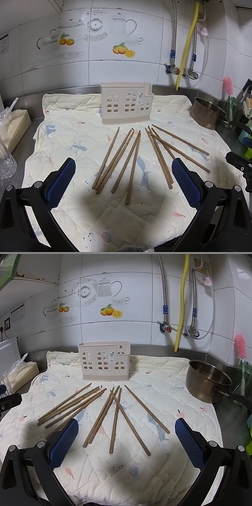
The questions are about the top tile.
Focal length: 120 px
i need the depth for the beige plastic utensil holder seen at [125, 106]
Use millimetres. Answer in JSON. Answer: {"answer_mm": 413}
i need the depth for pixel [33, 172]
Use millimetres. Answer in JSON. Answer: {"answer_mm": 215}
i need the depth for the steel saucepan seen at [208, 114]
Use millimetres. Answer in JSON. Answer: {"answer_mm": 423}
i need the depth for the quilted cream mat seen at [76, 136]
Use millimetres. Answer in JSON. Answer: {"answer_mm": 362}
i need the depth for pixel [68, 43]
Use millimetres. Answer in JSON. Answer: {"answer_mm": 356}
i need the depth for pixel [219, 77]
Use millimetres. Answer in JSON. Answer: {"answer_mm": 476}
